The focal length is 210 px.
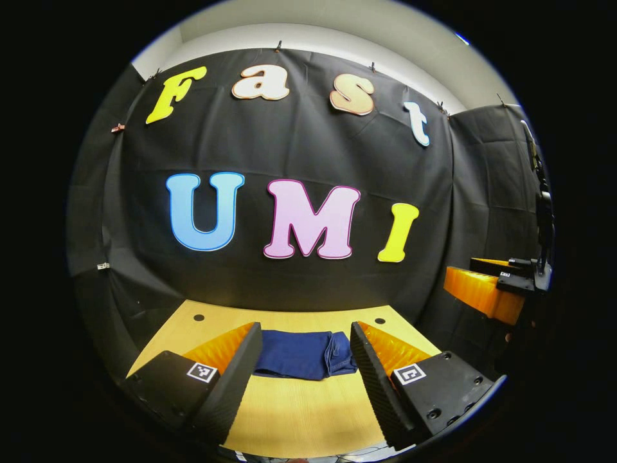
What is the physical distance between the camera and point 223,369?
0.219ft

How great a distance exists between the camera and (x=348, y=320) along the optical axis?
0.662 meters

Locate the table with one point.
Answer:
(296, 411)

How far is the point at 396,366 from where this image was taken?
68 mm

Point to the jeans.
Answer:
(304, 354)

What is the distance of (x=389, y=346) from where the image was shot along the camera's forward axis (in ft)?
0.291

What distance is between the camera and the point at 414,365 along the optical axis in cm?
5.9

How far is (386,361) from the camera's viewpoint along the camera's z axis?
7.5cm
